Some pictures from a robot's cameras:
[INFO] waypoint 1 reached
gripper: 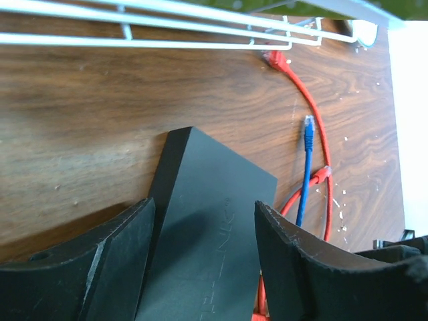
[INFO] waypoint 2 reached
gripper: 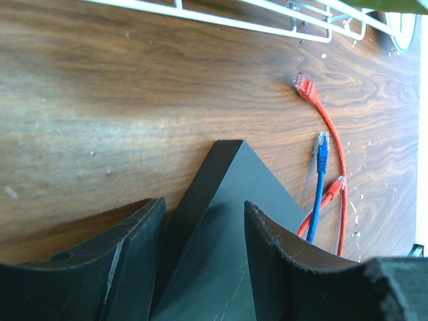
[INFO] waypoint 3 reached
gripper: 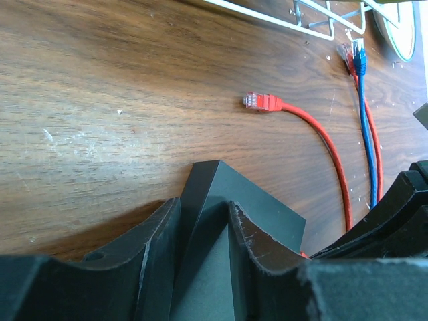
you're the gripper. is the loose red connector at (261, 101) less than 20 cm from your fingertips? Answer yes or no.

yes

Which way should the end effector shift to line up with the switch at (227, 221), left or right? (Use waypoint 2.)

right

